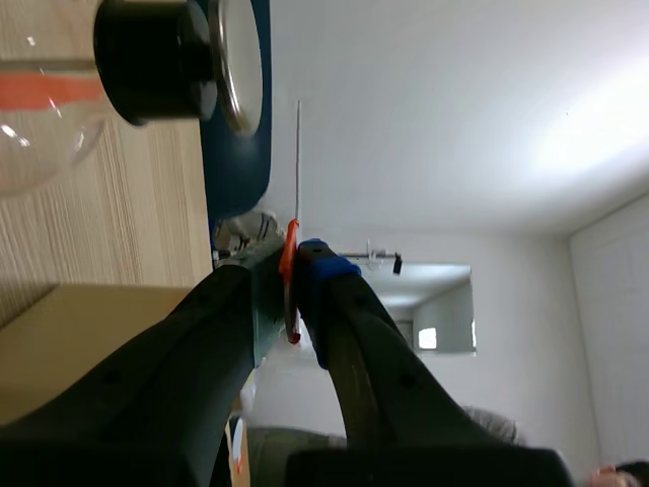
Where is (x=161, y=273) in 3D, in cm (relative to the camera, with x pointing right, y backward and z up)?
(-17.4, -40.5, -3.3)

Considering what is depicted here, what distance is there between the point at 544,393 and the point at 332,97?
85.00 inches

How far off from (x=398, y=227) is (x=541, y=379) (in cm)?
128.0

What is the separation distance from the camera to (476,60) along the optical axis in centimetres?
122.3

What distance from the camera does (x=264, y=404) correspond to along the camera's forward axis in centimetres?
227.1

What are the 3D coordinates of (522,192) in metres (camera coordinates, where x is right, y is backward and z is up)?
(0.993, -2.036, 0.254)

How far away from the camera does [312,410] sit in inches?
88.84

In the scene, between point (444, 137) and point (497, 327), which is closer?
point (444, 137)

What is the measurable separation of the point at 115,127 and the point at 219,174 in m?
0.261

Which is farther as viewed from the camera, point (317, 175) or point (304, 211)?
point (304, 211)

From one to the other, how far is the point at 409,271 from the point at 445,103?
59.33 inches

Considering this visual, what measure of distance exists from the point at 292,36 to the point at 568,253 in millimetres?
2309

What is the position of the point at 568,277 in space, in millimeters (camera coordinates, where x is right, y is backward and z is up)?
(1545, -2550, -235)

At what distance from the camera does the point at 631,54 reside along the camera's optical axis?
1169 mm

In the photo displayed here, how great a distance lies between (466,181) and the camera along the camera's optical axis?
1.955 meters

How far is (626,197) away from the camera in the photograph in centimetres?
203.0

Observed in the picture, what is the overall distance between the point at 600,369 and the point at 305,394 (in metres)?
1.719

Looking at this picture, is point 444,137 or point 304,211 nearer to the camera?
point 444,137

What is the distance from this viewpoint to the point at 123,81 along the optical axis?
0.116 meters

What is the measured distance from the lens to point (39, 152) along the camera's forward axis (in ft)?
0.511

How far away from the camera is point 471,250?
8.680 ft

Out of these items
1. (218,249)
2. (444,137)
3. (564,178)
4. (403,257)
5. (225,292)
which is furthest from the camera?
(403,257)

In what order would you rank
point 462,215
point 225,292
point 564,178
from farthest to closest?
point 462,215, point 564,178, point 225,292
